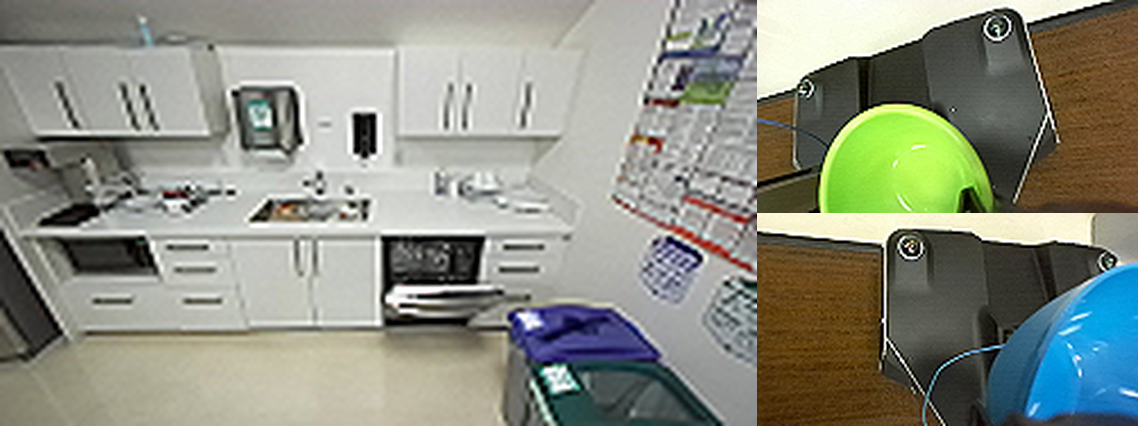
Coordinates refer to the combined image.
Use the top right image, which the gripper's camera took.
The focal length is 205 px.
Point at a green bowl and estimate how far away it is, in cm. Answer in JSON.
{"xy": [905, 162], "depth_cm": 17.6}
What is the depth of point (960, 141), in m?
0.14
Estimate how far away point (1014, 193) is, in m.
0.35
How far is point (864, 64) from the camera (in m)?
0.57
